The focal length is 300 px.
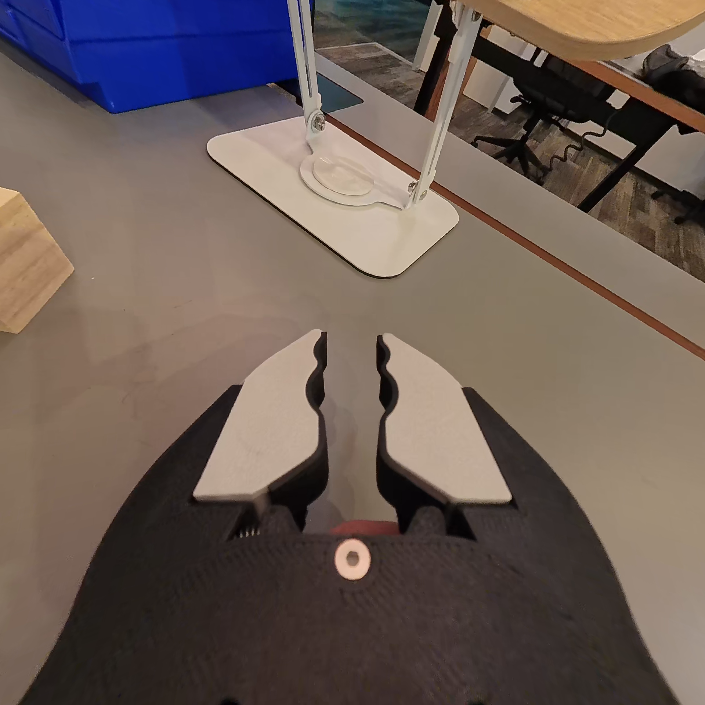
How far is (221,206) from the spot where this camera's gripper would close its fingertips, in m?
0.18

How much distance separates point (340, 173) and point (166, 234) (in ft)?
0.56

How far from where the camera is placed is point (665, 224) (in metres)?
2.67

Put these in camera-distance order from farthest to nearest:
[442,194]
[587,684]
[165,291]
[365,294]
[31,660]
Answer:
1. [442,194]
2. [365,294]
3. [165,291]
4. [31,660]
5. [587,684]

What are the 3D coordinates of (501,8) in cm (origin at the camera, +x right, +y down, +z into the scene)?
(6.9, -15.8, 13.6)

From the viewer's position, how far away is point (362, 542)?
2.07 inches

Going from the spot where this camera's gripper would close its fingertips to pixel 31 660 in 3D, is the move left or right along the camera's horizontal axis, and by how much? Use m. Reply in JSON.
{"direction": "left", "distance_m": 0.112}

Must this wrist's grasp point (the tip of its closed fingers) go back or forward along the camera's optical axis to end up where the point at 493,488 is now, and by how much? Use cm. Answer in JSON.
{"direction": "back", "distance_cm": 7.9}

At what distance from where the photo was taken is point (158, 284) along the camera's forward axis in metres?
0.19

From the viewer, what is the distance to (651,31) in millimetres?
120

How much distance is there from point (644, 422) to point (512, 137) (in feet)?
11.87

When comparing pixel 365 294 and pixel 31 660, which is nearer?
pixel 31 660

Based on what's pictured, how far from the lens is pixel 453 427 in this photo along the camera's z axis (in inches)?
3.17

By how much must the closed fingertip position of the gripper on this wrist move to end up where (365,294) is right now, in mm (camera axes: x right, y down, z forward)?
(10, -38, 89)

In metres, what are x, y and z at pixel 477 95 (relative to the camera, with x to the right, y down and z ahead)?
(1.312, -2.688, 3.095)

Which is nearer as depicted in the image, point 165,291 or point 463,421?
point 463,421

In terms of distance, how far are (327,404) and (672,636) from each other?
0.22 meters

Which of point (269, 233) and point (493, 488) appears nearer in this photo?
point (493, 488)

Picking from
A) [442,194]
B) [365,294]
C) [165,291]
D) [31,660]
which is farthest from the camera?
[442,194]

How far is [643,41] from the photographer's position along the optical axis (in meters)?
0.12

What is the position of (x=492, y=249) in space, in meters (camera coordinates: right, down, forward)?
(0.147, -0.109, 0.311)

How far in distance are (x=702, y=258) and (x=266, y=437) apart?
12.776 ft

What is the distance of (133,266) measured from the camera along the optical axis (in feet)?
0.64

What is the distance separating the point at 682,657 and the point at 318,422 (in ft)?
0.79

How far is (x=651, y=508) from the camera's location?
0.20 meters

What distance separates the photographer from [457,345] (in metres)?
0.23

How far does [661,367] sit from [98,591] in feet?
1.32
